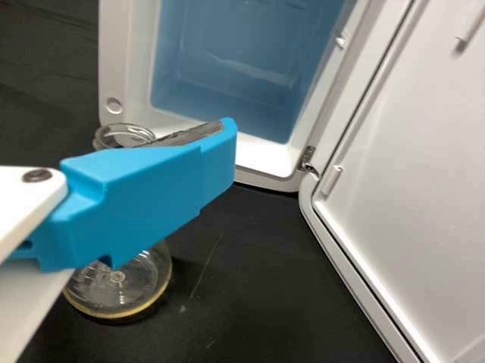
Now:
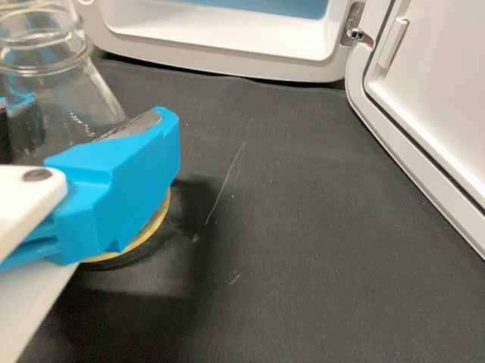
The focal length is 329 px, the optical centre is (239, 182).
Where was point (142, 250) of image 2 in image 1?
[141, 314]
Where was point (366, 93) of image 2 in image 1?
[313, 208]
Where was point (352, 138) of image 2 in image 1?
[301, 239]
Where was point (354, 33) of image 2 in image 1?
[307, 166]
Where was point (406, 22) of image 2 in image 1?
[340, 169]
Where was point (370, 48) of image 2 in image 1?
[317, 179]
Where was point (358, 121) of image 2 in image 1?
[306, 226]
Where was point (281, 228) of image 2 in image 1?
[245, 306]
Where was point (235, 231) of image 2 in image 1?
[211, 305]
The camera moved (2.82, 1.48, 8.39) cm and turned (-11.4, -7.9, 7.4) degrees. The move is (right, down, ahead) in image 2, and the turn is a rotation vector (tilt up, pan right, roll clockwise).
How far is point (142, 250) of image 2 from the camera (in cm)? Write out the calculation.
In image 1: (141, 314)
Lens distortion: small
With the camera's turn undone = (141, 314) rotated by (11.4, 7.9, -7.4) degrees = (205, 248)
Parallax in x = 205 - 142 = 63 px
Pixels from centre = 205 - 239 = -34 px
Depth = (focal length * move right - pixels from centre * move ahead) / parallax = (329 * 2.82 - (-34) * 8.39) / 63 = (927.78 - (-285.26)) / 63 = 1213.04 / 63 = 19.3 cm
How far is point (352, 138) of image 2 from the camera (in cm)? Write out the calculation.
In image 1: (301, 239)
Lens distortion: small
With the camera's turn undone = (301, 239) rotated by (11.4, 7.9, -7.4) degrees = (351, 162)
Parallax in y = 162 - 138 = 24 px
Pixels from centre = 162 - 182 = -20 px
Depth = (focal length * move down - pixels from centre * move ahead) / parallax = (329 * 1.48 - (-20) * 8.39) / 24 = (486.92 - (-167.8)) / 24 = 654.72 / 24 = 27.3 cm
